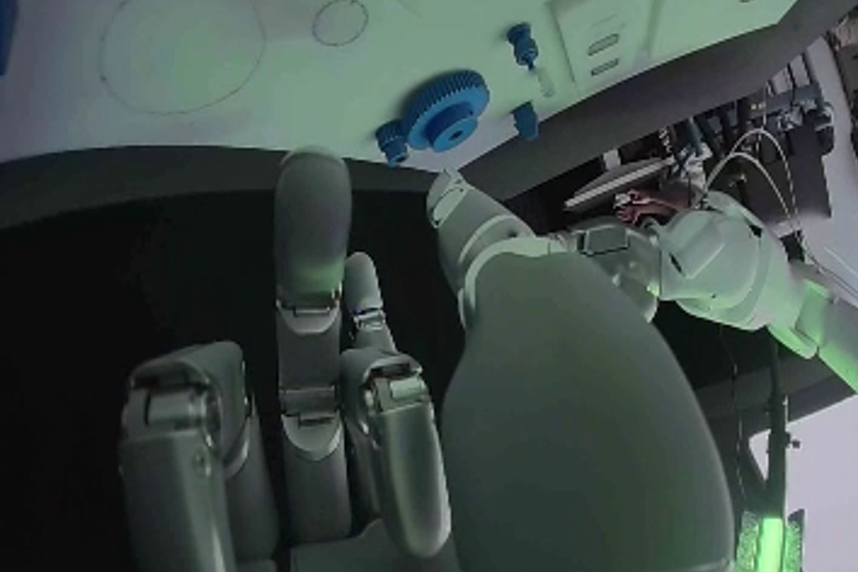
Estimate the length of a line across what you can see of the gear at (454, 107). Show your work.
Physical size: about 5.8 cm
Opposite edges: (406, 132), (488, 91)
Size in pixels = sqrt((488 - 406)^2 + (132 - 91)^2) = 92 px
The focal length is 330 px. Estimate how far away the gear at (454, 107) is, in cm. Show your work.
Distance = focal length * physical size / size in pixels = 330 * 5.8 / 92 = 20.8 cm
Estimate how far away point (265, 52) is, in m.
0.105
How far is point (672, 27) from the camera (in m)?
0.171
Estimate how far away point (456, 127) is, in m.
0.203
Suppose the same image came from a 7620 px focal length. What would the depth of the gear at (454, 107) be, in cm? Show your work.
Distance = focal length * physical size / size in pixels = 7620 * 5.8 / 92 = 480.4 cm
